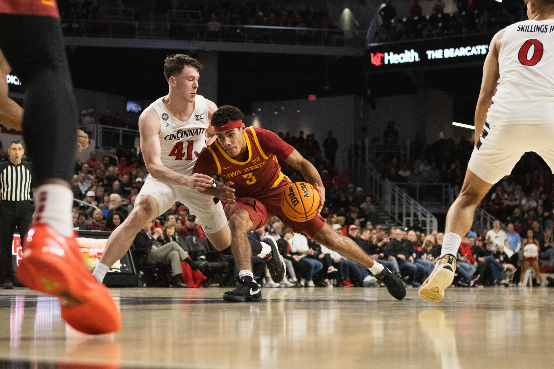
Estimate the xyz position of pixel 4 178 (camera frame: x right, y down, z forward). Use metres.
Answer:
(-3.52, -0.08, 8.19)

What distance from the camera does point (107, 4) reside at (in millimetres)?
23031

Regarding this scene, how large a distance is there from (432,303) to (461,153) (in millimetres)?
18733

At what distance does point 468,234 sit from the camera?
15.2m

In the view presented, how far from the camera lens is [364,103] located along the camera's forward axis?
2669 cm

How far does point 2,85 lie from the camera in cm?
268

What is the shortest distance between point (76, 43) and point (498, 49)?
1737 centimetres

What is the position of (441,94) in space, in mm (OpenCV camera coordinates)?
(6546, -3576, 25281)

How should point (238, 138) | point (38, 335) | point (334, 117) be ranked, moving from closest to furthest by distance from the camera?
point (38, 335) → point (238, 138) → point (334, 117)

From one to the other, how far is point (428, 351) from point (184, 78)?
11.7 ft

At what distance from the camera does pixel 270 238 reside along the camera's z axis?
5.66 metres

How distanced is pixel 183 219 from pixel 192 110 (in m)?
7.00

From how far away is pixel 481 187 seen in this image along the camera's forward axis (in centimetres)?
402

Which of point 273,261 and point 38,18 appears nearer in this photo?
point 38,18

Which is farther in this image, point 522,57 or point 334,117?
point 334,117

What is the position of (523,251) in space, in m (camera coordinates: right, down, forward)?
(5.79, 1.56, 14.90)

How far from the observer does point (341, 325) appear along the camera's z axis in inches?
96.6

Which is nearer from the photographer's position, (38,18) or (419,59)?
(38,18)

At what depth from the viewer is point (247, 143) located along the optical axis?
4879 millimetres

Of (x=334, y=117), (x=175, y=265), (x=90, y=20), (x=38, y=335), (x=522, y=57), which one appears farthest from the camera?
(x=334, y=117)

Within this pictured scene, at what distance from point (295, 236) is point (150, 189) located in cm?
755

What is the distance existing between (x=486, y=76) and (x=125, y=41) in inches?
676

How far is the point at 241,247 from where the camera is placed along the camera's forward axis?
4625 mm
